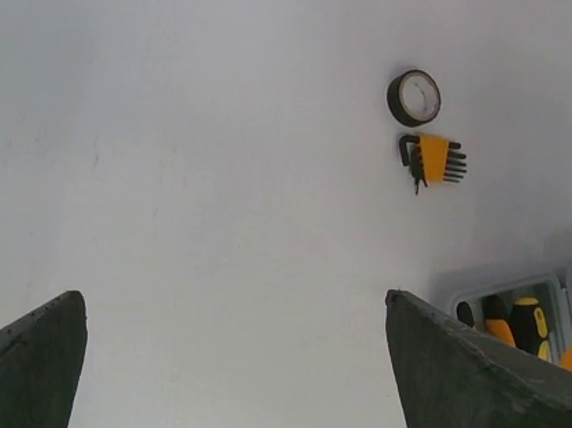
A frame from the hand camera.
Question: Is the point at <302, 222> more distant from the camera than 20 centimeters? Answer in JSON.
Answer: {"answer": true}

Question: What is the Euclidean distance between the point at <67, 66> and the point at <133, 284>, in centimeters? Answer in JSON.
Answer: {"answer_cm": 13.7}

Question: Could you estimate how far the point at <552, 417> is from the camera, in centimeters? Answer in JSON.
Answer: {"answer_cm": 7.1}

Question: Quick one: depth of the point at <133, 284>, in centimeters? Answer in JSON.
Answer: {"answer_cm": 31.5}

